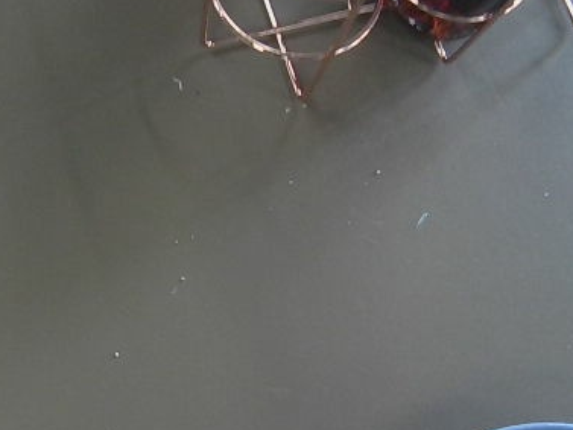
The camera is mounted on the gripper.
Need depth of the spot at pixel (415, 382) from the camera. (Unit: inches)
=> 14.4
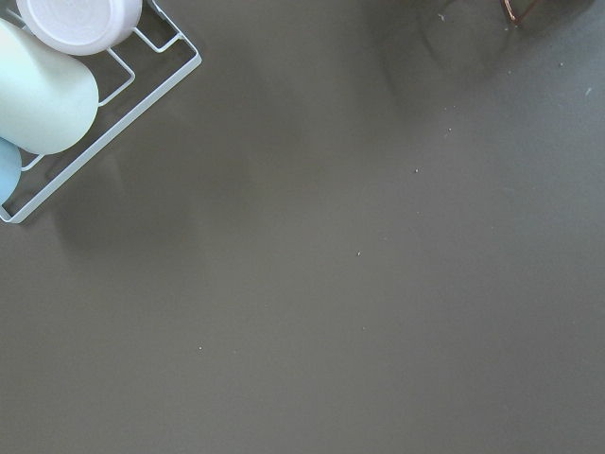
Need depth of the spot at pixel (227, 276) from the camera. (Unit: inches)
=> 15.4
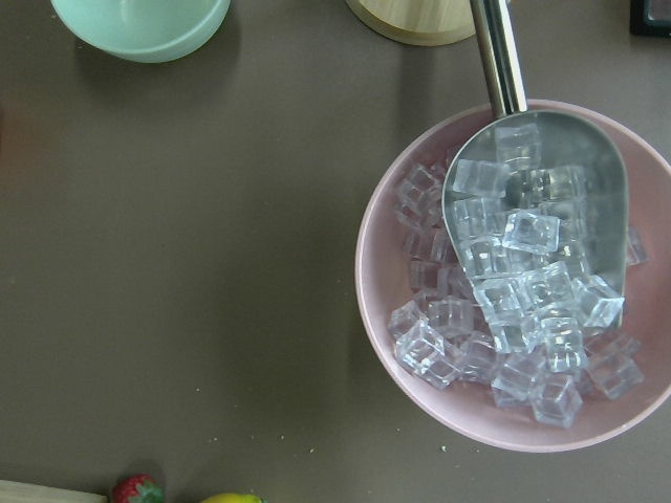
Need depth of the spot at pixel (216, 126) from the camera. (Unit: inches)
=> 15.2
